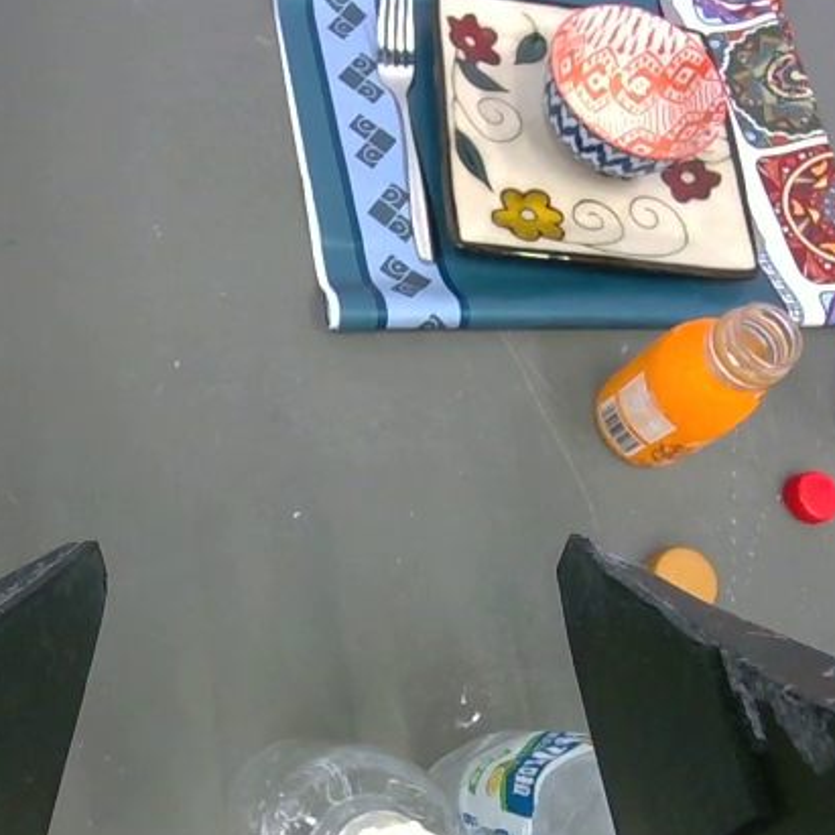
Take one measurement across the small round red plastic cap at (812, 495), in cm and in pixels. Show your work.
Real size ≈ 3.1 cm
Opposite edges: (812, 472), (812, 523)
Apparent size = 523 − 472 = 51 px
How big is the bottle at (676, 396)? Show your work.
Real size ≈ 11.6 cm
Opposite edges: (611, 446), (787, 315)
Apparent size = √((787 − 611)² + (446 − 315)²) = 219 px
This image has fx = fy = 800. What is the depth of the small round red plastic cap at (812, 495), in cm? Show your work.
Distance = focal length × real size ÷ apparent size = 800 × 3.1 ÷ 51 = 48.6 cm
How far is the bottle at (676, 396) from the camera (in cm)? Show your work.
Distance = focal length × real size ÷ apparent size = 800 × 11.6 ÷ 219 = 42.4 cm
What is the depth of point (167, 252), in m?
0.462
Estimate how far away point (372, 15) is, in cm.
54.3
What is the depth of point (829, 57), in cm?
62.6
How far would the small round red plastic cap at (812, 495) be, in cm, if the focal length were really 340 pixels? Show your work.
Distance = focal length × real size ÷ apparent size = 340 × 3.1 ÷ 51 = 20.7 cm
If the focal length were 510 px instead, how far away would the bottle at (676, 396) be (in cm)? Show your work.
Distance = focal length × real size ÷ apparent size = 510 × 11.6 ÷ 219 = 27.0 cm
